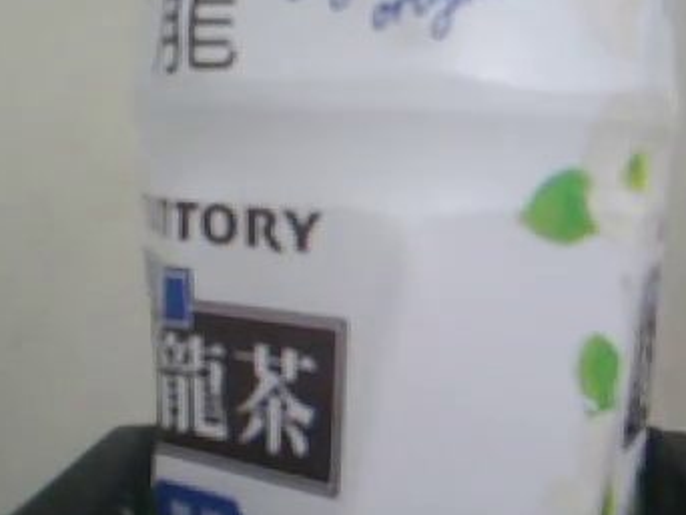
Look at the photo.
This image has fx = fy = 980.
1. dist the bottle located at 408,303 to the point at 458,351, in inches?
0.3 in or so.
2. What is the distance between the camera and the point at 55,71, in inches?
The depth is 11.9 in.
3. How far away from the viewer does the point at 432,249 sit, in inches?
Somewhere near 3.5 in.
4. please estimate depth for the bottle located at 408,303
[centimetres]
Depth: 8.9 cm.
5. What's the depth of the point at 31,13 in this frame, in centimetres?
Roughly 30.2 cm from the viewpoint.
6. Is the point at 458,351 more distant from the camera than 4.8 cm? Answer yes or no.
yes
